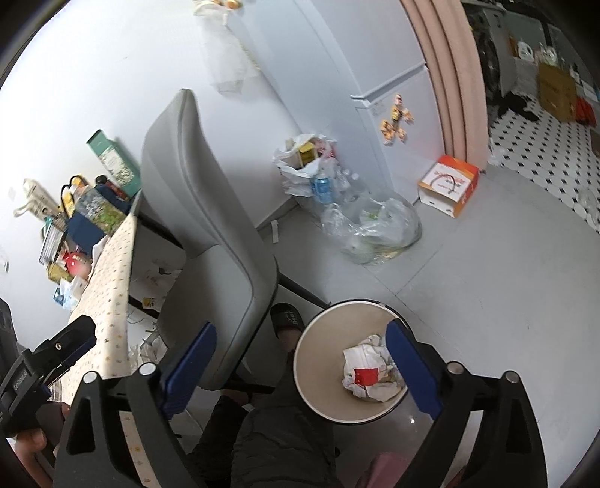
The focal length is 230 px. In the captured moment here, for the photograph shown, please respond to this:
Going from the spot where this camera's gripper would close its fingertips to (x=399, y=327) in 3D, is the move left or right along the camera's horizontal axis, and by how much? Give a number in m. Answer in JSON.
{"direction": "right", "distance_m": 0.045}

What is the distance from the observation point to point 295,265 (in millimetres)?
1125

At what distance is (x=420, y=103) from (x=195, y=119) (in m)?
0.819

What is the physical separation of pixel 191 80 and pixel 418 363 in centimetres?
113.9

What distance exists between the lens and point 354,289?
2.985ft

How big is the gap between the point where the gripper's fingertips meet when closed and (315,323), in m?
0.343

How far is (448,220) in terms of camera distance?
0.844 metres

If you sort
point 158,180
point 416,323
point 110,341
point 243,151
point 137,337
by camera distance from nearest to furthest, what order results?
1. point 110,341
2. point 158,180
3. point 416,323
4. point 243,151
5. point 137,337

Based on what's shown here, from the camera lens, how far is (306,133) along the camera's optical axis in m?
1.033

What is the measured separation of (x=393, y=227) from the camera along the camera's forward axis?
744mm

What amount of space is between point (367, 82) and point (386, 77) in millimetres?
96

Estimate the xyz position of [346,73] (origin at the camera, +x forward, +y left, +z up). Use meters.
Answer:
(0.510, -0.136, 0.542)

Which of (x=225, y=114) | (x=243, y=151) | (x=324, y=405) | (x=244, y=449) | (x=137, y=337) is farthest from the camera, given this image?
(x=137, y=337)

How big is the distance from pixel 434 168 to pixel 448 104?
0.322 m

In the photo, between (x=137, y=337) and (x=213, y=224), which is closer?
(x=213, y=224)

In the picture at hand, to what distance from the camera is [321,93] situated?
673 millimetres

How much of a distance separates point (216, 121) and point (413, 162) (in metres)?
0.881

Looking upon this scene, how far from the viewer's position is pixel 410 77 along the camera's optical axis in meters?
0.579

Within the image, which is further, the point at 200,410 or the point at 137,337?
the point at 137,337

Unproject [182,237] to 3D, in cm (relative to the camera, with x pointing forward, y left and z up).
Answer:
(74.6, 41.8, 7.1)

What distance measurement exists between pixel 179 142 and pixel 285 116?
0.853 meters

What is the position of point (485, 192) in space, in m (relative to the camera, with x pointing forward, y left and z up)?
(0.803, -0.883, 0.309)

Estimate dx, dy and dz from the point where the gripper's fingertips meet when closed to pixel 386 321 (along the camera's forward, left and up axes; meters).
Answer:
(0.295, -0.172, -0.091)

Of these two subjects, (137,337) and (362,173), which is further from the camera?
(137,337)

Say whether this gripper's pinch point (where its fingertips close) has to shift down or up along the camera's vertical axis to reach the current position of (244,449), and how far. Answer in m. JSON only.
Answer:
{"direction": "down", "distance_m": 0.280}

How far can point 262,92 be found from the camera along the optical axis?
0.881 m

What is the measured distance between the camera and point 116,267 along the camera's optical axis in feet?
1.181
